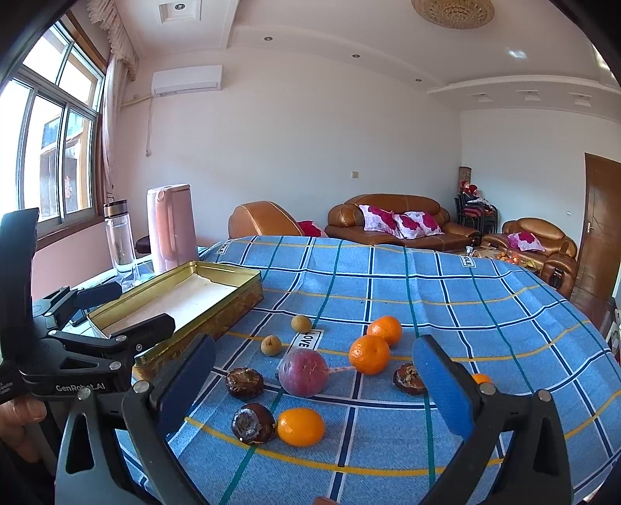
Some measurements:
the surface at column 322, row 222 vs the surface at column 280, row 113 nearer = The surface at column 280, row 113.
viewer distance to the surface at column 337, row 152 = 2.75 meters.
the surface at column 283, row 272 observed depth = 0.53 meters.
depth of the surface at column 349, row 104 = 2.59 meters.
viewer distance to the surface at column 300, row 123 = 2.47 meters.
the surface at column 458, row 397 camera range = 0.06 meters.
